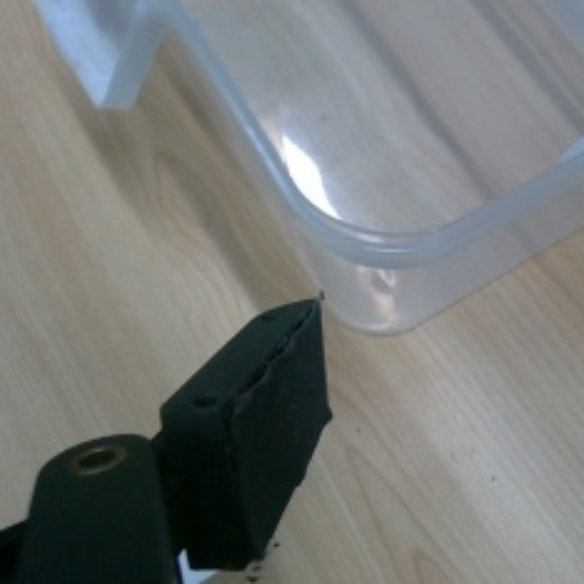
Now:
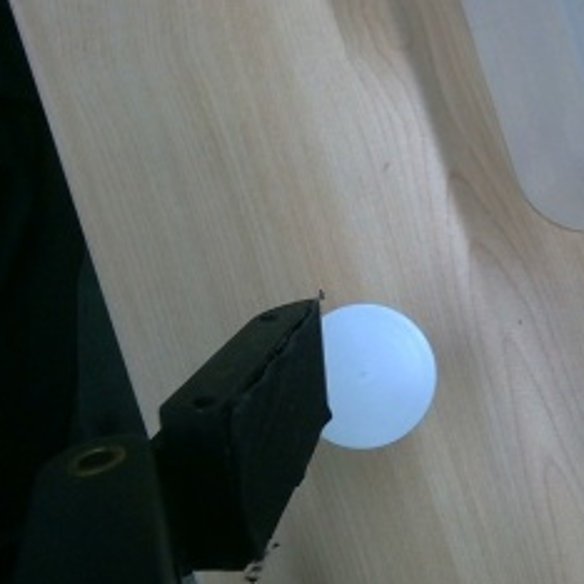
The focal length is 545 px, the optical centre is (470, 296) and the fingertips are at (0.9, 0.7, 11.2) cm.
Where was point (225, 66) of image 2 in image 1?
[39, 278]
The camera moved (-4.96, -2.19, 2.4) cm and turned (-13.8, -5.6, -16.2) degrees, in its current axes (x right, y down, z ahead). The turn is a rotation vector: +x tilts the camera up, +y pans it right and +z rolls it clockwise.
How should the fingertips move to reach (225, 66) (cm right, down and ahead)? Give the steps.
In image 1: (39, 278)
Lens distortion: small
Without the rotation = (39, 278) rotated by (13.8, 5.6, 16.2) degrees = (136, 37)
Parallax in x = 136 - 225 = -89 px
Pixels from centre = 136 - 470 = -334 px
Depth = (focal length × move right - pixels from centre × move ahead) / parallax = (545 × (-4.96) - (-334) × 2.4) / (-89) = (-2703.2 - (-801.6)) / (-89) = -1901.6 / (-89) = 21.4 cm
Right of the camera ≈ -9.7 cm
Down from the camera ≈ -9.1 cm
From the fingertips = (right, down, depth) - fingertips = (-9.7, -9.1, 21.4) - (0.9, 0.7, 11.2) = (-10.6, -9.8, 10.2) cm
Would the fingertips close on that exact spot? no
